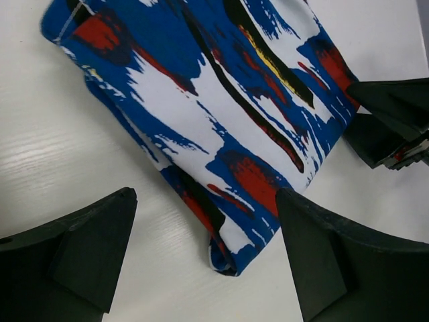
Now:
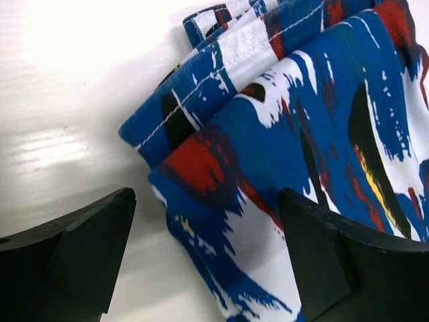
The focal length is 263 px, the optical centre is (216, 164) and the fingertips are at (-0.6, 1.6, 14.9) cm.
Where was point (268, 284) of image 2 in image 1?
[181, 130]
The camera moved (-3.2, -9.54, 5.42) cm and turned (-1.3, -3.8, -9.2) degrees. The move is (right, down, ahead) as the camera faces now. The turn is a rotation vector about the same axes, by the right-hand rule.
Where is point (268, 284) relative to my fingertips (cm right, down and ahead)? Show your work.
Match in image 1: (181, 130)
Lens distortion: small
Without the rotation = (181, 130) rotated by (1.3, 3.8, 9.2) degrees = (205, 120)
Disparity in y = 120 - 284 = -164 px
Pixels from centre = 120 - 164 = -44 px
Depth = (focal length * move down - pixels from centre * move ahead) / disparity = (263 * (-9.54) - (-44) * 5.42) / (-164) = (-2509.02 - (-238.48)) / (-164) = -2270.54 / (-164) = 13.8 cm
Right of the camera = (x - centre x) * depth / focal length = (268 - 216) * 13.8 / 263 = 2.7 cm
Down from the camera = (y - centre y) * depth / focal length = (284 - 164) * 13.8 / 263 = 6.3 cm
From the fingertips = (right, down, depth) - fingertips = (2.7, 6.3, 13.8) - (-0.6, 1.6, 14.9) = (3.3, 4.7, -1.1) cm
Would the fingertips close on that exact spot? no
